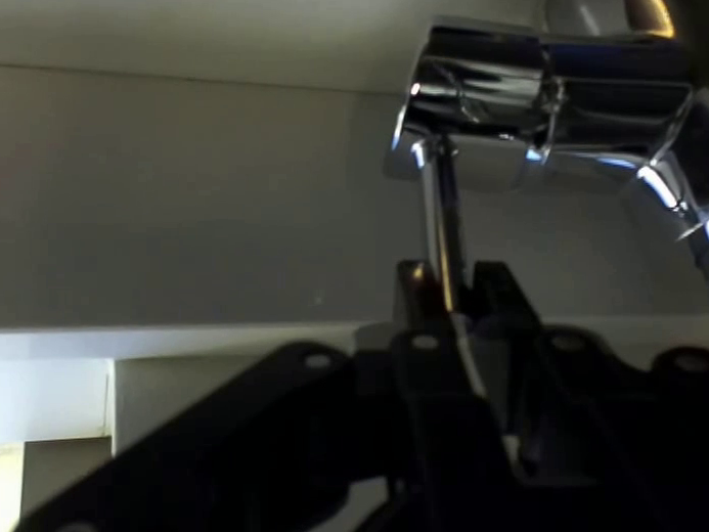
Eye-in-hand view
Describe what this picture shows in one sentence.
A black gripper reaches up to the thin lever of a shiny chrome faucet in front of a pale grey surface.

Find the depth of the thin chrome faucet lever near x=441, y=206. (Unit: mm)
193mm

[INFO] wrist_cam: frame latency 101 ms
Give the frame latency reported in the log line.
101 ms

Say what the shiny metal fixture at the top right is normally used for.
Controlling the flow of water

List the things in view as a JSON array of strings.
["chrome faucet", "faucet lever", "black gripper", "pale grey surface"]

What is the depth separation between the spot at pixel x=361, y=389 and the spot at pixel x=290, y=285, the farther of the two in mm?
114mm

